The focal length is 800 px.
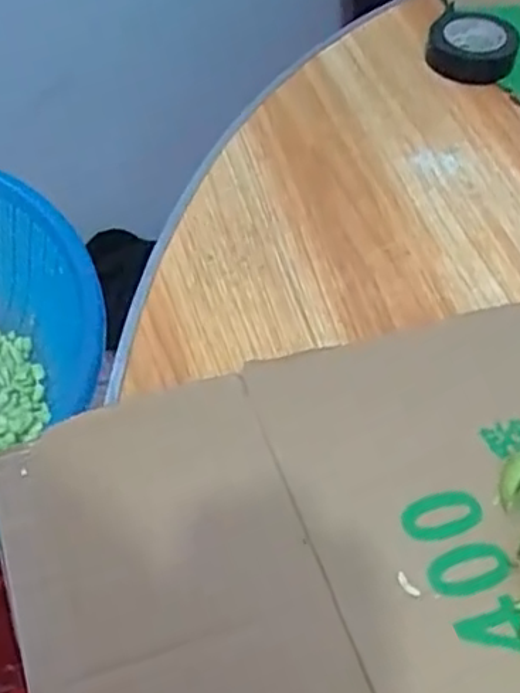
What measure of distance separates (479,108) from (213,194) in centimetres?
20.1

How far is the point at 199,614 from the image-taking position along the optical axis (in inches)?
12.00

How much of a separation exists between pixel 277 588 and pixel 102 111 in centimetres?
107.4

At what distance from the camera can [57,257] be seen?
25.23 inches

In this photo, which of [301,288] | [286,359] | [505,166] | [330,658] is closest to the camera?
[330,658]

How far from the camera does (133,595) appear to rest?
0.994 ft

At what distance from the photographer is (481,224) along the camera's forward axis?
462mm

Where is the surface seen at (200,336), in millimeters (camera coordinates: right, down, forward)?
(-30, -5, 395)

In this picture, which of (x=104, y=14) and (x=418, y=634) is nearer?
(x=418, y=634)

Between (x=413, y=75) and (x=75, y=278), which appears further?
(x=75, y=278)

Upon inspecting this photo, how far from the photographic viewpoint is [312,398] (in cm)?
36.4

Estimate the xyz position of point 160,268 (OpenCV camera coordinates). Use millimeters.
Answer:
(-52, -41, 420)

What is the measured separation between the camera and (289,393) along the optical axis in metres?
0.37

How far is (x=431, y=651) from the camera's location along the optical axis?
305mm

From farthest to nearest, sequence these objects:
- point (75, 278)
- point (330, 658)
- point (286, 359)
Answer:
1. point (75, 278)
2. point (286, 359)
3. point (330, 658)

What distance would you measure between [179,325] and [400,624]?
0.569 ft

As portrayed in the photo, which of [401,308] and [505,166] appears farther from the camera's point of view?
[505,166]

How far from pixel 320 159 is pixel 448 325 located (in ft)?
0.49

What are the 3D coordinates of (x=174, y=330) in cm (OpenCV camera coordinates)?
(-4.2, -0.8, 39.6)

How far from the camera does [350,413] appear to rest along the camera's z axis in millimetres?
361

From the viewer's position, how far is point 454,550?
32.9 centimetres

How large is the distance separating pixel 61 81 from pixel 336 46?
697 millimetres

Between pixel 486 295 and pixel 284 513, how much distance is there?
0.18 m
